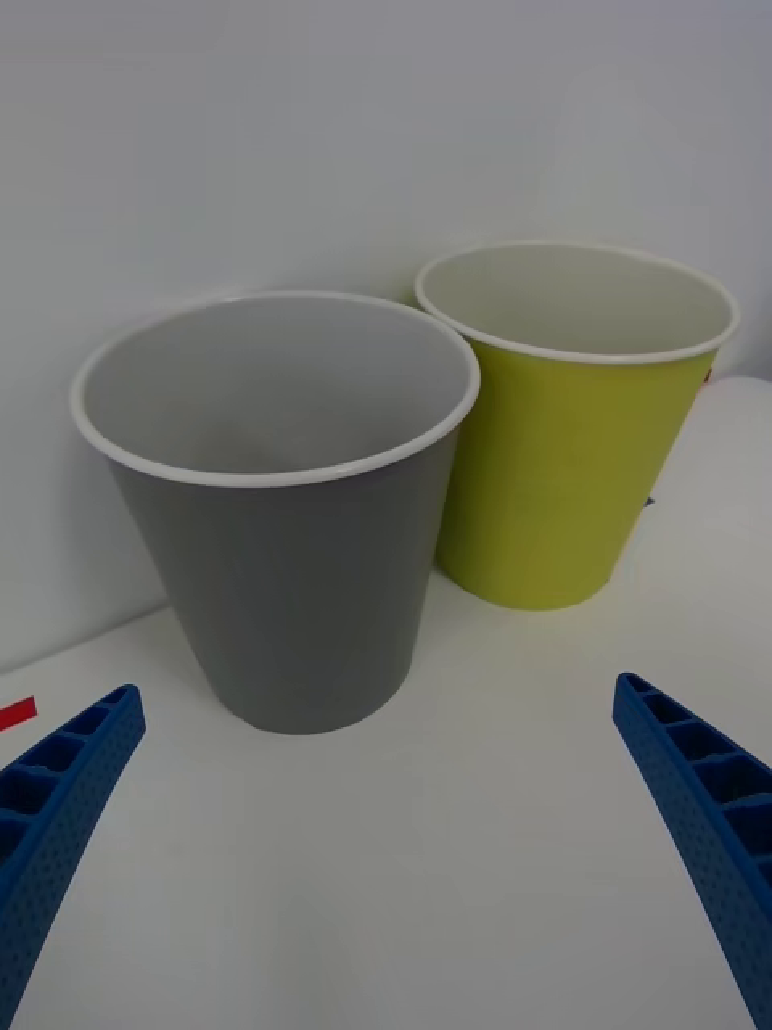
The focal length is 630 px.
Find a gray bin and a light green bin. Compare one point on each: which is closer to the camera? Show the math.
Gray bin: pixel (306, 564), depth ≈ 30.0 cm
Light green bin: pixel (557, 469), depth ≈ 40.2 cm
Depths: 30.0 < 40.2
Closer: gray bin
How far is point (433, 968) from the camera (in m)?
0.315
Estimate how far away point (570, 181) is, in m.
0.495
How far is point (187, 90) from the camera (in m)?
0.331
